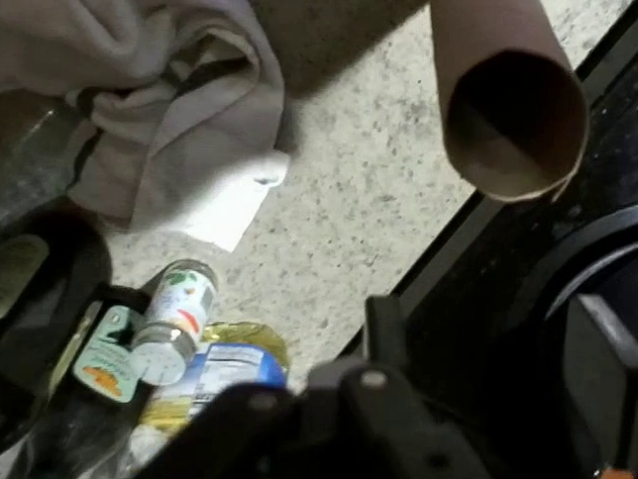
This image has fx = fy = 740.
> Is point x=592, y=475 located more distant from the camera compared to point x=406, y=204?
no
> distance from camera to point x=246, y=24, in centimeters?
45.8
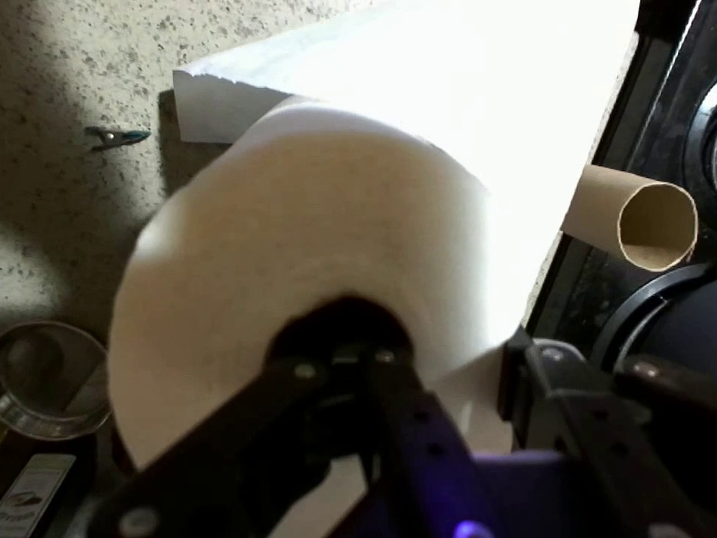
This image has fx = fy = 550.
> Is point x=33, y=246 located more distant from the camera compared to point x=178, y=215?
yes
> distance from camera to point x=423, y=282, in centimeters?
13.5
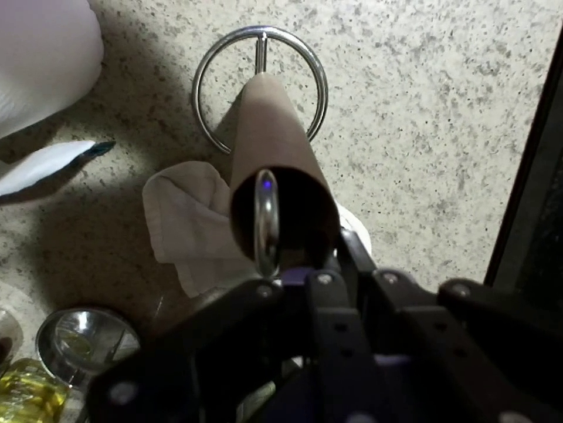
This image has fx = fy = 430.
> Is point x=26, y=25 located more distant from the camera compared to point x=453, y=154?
no
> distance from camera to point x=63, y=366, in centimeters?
52.9
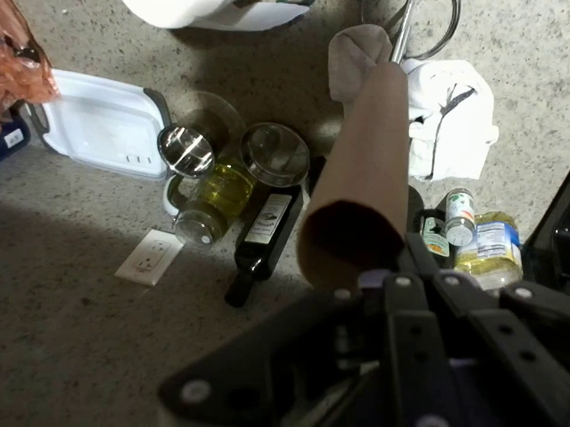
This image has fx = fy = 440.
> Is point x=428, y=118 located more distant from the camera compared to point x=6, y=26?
no
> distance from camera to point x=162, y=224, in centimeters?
79.9
